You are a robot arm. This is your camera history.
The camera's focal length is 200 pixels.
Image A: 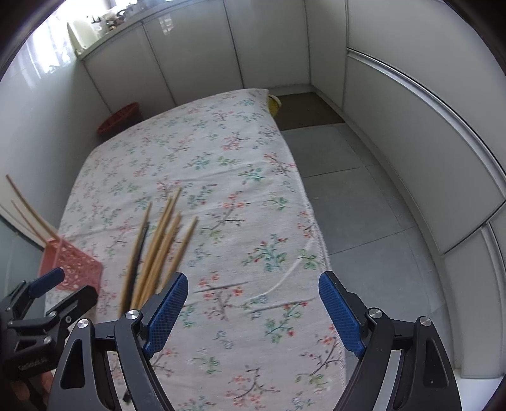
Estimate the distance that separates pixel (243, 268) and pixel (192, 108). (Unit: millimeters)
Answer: 449 millimetres
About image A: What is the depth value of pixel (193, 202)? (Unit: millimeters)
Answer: 284 millimetres
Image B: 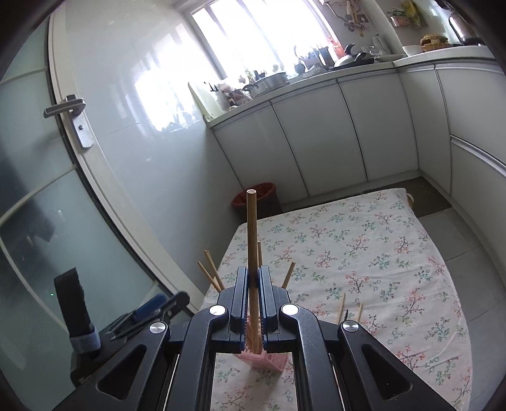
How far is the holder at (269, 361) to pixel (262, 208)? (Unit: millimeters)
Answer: 815 millimetres
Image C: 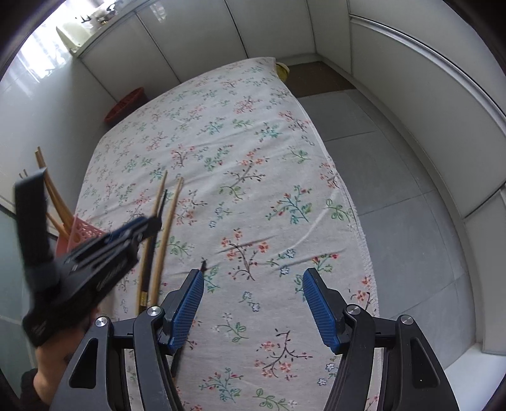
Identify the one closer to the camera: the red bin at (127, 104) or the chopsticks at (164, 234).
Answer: The chopsticks
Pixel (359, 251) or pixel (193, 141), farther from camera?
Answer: Pixel (193, 141)
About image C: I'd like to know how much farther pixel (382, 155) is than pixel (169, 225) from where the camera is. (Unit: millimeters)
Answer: 278 millimetres
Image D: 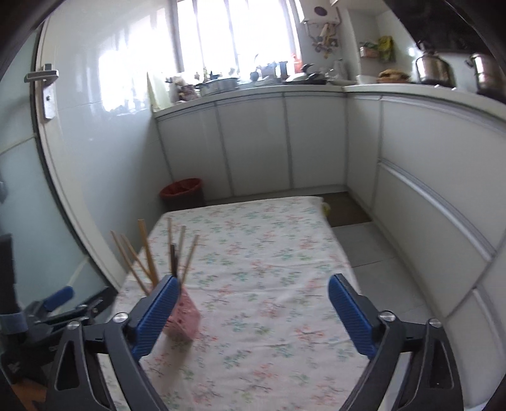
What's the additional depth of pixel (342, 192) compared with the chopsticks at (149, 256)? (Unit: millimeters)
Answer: 1027 millimetres
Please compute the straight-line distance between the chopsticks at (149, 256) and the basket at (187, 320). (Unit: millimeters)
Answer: 134 millimetres
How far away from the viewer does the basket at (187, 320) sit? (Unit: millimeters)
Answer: 311 millimetres
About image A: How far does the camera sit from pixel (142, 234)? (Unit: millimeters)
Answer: 271 millimetres
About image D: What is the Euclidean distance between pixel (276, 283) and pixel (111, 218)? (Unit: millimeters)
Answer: 660 millimetres
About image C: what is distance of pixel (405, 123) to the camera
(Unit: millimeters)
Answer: 445 millimetres
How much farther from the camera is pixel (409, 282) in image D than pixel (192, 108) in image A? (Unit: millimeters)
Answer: 187 millimetres
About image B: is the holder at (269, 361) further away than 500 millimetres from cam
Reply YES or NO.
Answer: NO
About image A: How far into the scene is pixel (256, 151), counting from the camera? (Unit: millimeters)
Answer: 313 millimetres
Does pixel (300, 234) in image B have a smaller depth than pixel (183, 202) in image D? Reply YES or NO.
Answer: YES
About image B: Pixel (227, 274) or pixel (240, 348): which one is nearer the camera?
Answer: Pixel (240, 348)
